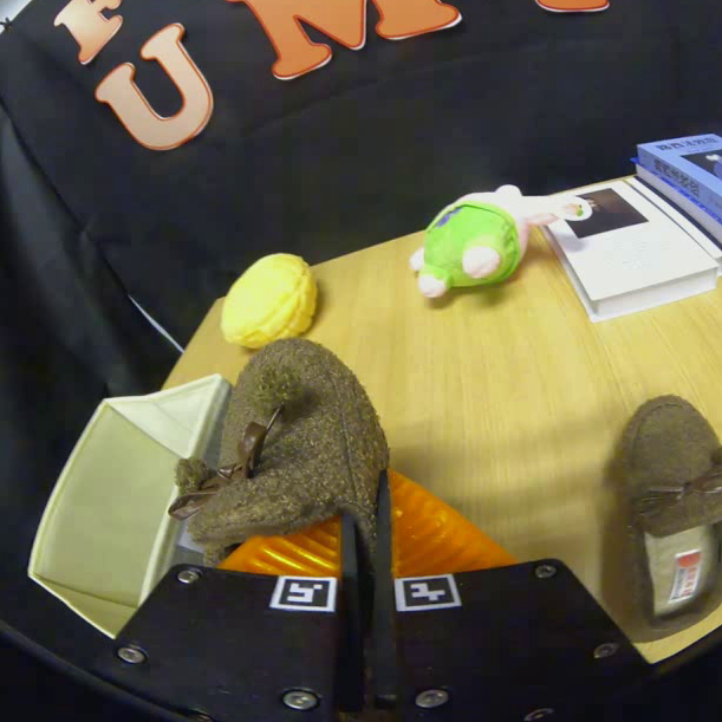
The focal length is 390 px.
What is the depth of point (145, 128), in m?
0.663
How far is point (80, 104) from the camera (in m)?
0.610
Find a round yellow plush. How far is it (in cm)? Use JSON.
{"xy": [271, 296], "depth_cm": 52.7}
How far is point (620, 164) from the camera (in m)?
0.560
